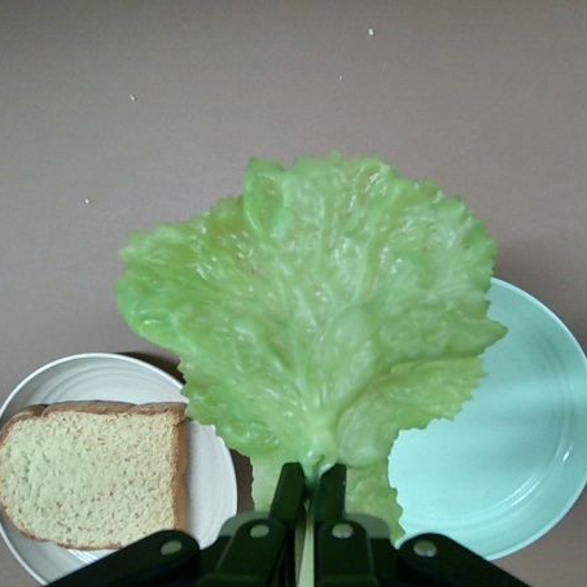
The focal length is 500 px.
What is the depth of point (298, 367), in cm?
15.2
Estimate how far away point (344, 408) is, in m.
0.15
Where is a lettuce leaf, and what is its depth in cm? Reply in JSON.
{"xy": [307, 312], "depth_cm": 15.0}
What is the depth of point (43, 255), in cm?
38.5
